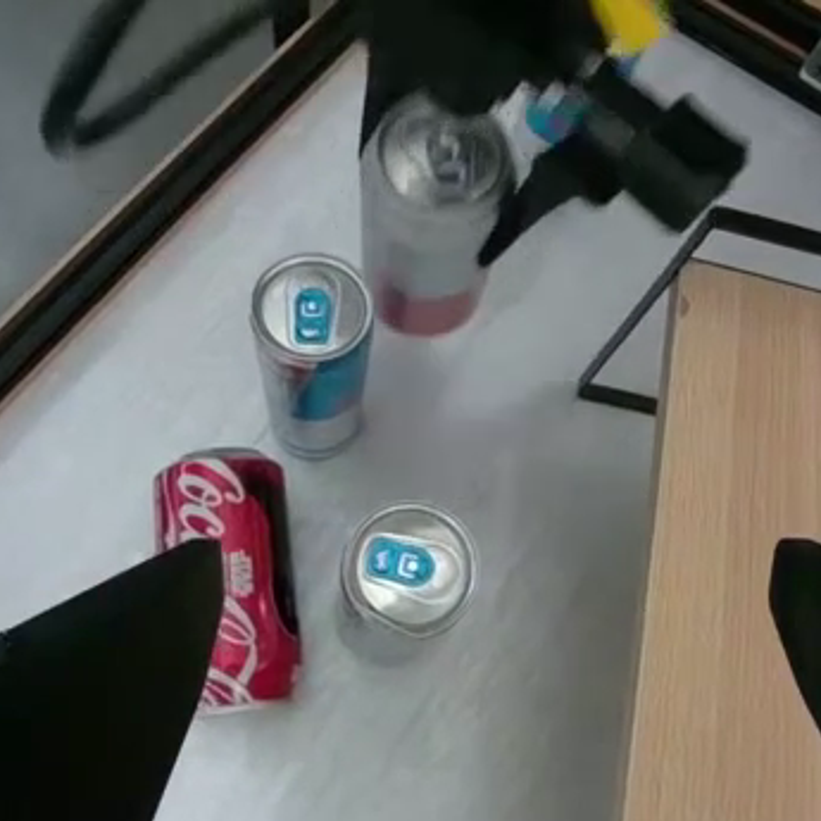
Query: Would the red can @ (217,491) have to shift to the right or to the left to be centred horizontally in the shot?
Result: right
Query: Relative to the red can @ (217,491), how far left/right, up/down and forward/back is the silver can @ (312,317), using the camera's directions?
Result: 2.0 inches to the right, 3.0 inches up and 1.5 inches back
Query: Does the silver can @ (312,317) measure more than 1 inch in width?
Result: yes
